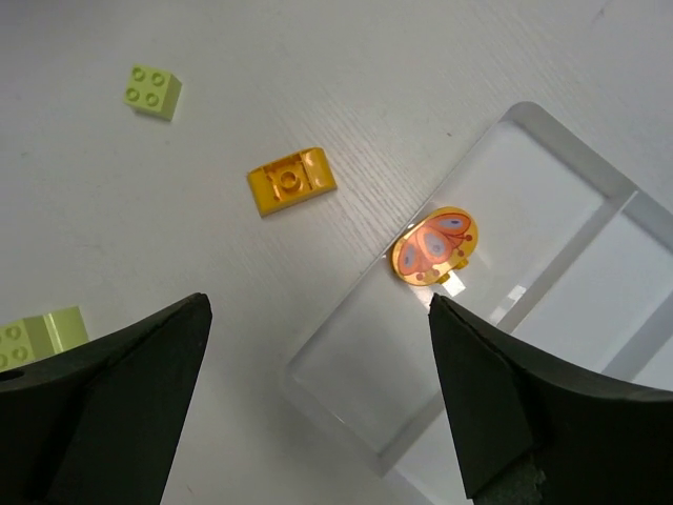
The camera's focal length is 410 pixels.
Prompt: Which has less clearance from the photo's bottom edge, the yellow-green lego located at (153, 88) or the translucent orange lego located at (300, 176)?
Response: The translucent orange lego.

Prompt: Where should a text box go to avoid covering the yellow-green lego located at (153, 88), right or left?
Response: Right.

Prompt: Sweeping sideways from the photo's centre, which direction gets you to the edge without ever passing the yellow-green lego located at (153, 88), right or left?
Response: Right.

